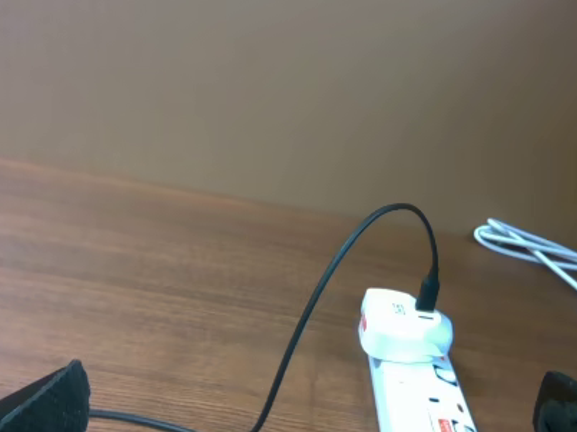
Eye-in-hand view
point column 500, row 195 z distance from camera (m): 0.62
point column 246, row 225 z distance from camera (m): 0.56
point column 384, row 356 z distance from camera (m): 0.35
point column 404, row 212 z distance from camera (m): 0.64
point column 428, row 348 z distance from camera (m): 0.34
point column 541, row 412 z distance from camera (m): 0.09
